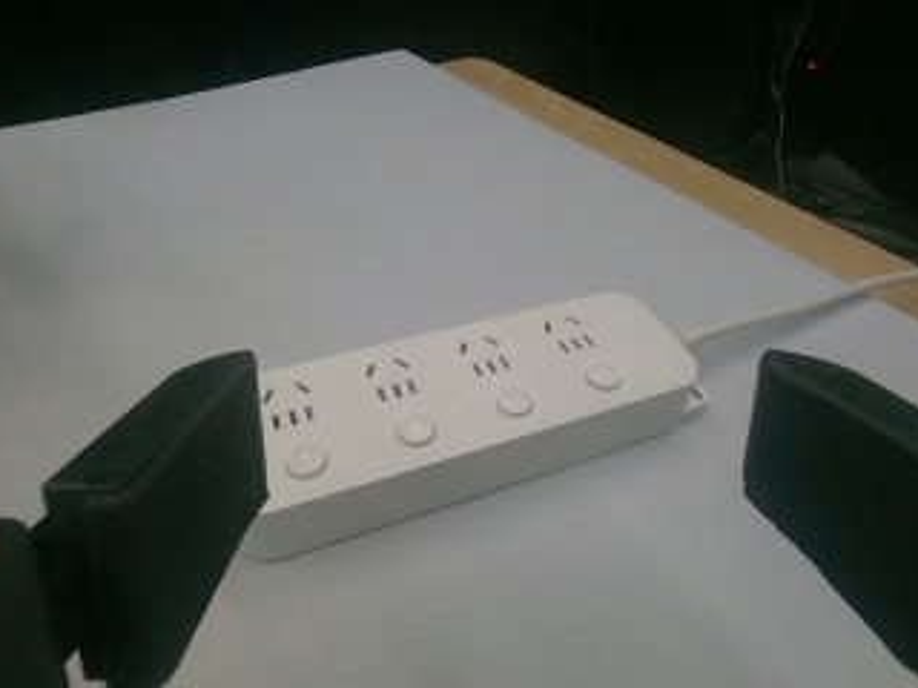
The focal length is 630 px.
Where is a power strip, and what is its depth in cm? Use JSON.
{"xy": [428, 419], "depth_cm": 23.9}
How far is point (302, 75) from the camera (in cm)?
57.6
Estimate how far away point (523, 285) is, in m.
0.359
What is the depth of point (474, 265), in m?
0.371
